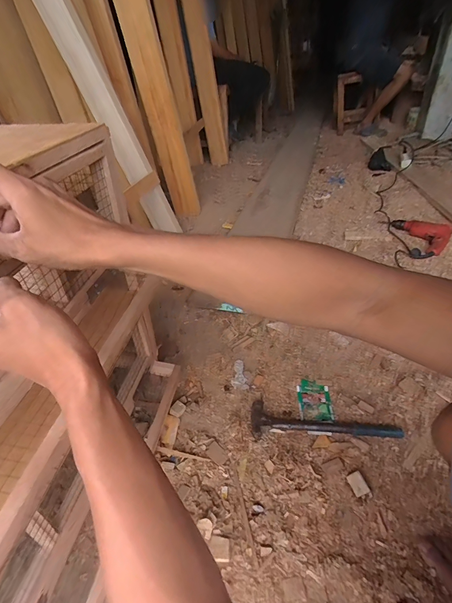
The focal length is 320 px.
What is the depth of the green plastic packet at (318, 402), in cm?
82.7
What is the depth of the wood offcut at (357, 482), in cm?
66.4
